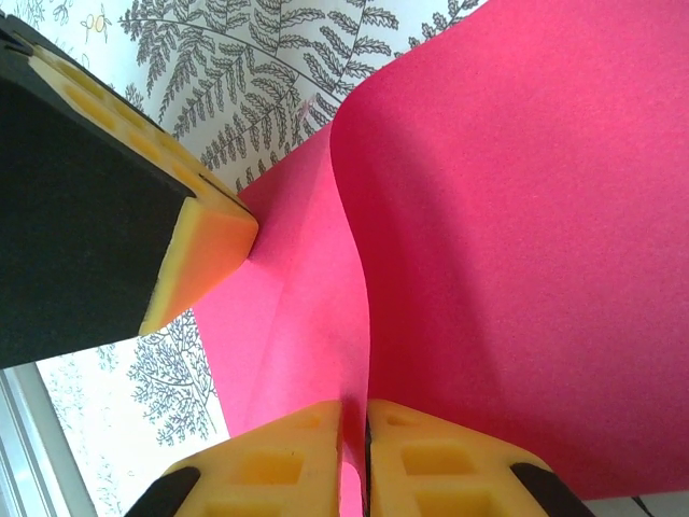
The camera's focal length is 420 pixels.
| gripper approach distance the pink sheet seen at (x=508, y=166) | 1.4 cm. |
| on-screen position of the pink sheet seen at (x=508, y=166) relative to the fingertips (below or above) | Above. |
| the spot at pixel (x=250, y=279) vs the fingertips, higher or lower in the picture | Higher. |
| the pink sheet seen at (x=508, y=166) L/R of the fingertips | Right. |
